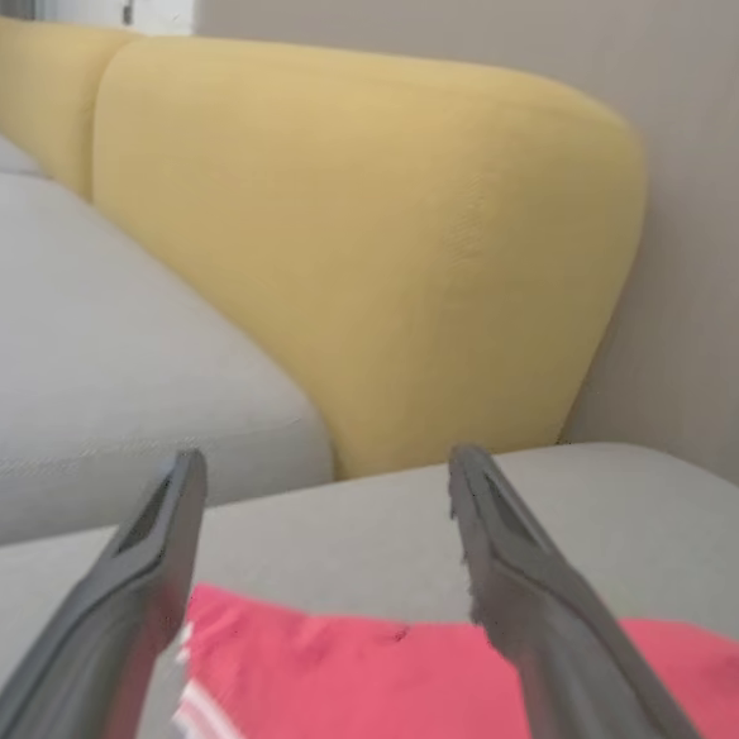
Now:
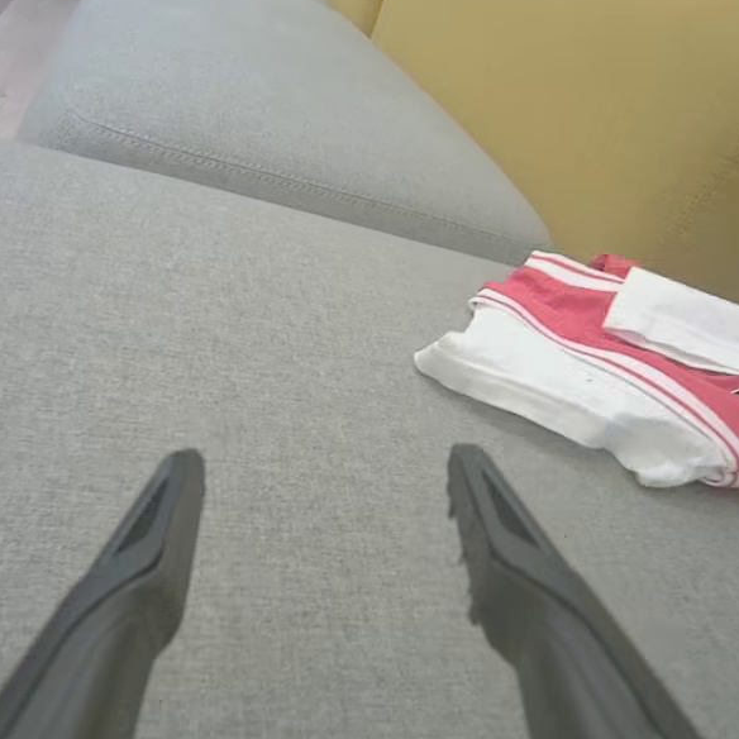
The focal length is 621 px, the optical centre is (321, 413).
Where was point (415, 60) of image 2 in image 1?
[137, 216]
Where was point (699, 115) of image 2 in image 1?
[404, 258]
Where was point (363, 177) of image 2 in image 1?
[68, 437]
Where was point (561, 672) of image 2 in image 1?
on the gripper
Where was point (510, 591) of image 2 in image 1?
on the gripper
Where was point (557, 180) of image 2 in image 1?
[300, 332]
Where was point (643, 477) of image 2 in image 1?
out of view
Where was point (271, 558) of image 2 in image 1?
out of view
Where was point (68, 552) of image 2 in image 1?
out of view
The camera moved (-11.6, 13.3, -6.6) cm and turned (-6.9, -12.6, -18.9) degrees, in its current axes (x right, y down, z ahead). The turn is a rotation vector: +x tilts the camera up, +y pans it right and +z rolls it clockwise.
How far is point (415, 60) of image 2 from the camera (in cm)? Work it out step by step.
In image 1: (137, 216)
Lens distortion: small
Without the rotation = (137, 216) rotated by (6.9, 12.6, 18.9) degrees = (357, 109)
Shift in x = 357 - 415 = -58 px
Pixels from centre = 357 - 321 = 36 px
Depth = (focal length · move right - pixels from centre · move ahead) / shift = (621 · (-11.6) - 36 · (-6.6)) / (-58) = (-7203.6 - (-237.6)) / (-58) = -6966 / (-58) = 120.1 cm
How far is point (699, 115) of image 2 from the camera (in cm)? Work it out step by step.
In image 1: (404, 258)
Lens distortion: too large to triangulate
Depth by eye ≈ 59.5 cm
